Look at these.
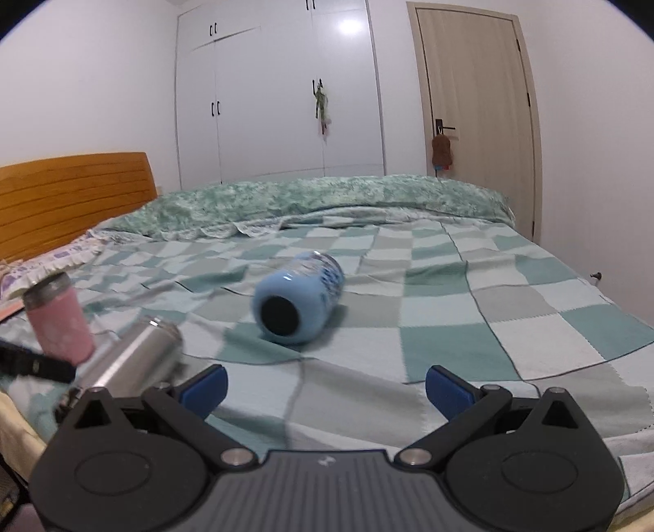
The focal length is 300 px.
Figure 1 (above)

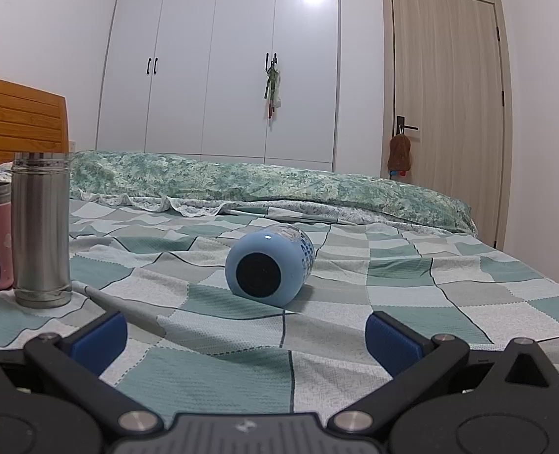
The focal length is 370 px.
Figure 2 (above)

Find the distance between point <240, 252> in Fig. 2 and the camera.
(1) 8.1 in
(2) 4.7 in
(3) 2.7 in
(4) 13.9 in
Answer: 4
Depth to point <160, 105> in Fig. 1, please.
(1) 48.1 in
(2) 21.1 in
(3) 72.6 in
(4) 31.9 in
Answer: 3
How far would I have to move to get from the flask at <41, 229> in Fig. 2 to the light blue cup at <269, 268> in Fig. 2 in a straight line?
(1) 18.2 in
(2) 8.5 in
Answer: 2
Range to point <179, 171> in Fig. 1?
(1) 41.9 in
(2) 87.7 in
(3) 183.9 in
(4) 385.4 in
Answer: 2
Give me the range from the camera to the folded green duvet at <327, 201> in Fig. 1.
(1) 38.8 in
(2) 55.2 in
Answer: 1
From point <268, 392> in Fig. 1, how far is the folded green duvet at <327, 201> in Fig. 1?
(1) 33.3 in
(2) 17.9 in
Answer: 1
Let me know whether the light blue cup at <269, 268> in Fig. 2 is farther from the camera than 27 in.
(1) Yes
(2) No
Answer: 2
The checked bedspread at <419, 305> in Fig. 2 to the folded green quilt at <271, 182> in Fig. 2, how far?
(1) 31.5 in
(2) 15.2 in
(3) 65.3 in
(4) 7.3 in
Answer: 1
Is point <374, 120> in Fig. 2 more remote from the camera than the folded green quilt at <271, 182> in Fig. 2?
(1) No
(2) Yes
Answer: 2
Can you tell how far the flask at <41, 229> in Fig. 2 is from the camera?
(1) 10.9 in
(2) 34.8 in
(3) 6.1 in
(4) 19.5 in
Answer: 1
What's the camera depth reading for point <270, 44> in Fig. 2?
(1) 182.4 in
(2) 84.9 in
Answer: 2
